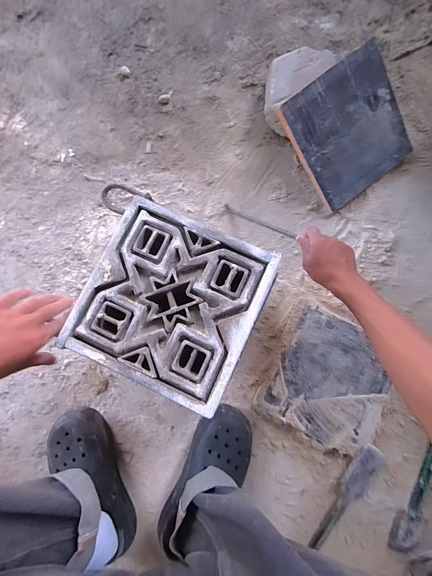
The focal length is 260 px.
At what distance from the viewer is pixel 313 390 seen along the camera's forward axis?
0.55 m

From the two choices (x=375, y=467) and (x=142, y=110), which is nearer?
(x=375, y=467)

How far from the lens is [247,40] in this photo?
644 millimetres

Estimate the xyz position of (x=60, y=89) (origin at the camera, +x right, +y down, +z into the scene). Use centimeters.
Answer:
(-37.4, -47.8, 63.0)

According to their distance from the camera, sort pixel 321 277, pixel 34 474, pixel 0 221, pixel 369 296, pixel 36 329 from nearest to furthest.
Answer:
pixel 36 329 → pixel 369 296 → pixel 321 277 → pixel 34 474 → pixel 0 221

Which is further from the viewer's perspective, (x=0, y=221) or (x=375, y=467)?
(x=0, y=221)

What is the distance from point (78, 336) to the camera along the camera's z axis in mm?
347

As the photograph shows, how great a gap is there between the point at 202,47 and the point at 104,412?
2.904 ft

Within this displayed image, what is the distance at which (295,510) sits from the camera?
535 mm

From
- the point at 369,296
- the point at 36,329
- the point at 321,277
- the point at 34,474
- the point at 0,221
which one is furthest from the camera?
the point at 0,221

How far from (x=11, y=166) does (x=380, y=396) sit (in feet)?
3.21

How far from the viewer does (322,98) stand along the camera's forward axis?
21.03 inches

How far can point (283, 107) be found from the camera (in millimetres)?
523

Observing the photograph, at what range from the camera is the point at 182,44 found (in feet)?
2.13

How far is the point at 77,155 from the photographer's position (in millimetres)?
619

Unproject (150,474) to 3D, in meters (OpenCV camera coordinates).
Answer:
(-0.134, 0.381, 0.536)

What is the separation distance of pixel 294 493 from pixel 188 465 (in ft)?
0.78

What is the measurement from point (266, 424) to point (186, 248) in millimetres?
426

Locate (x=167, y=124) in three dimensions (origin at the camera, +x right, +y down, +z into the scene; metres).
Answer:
(-0.118, -0.398, 0.637)

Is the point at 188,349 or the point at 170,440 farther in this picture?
the point at 170,440

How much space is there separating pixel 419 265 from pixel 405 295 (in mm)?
75

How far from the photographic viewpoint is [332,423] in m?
0.55

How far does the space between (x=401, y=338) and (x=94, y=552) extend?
0.56 metres
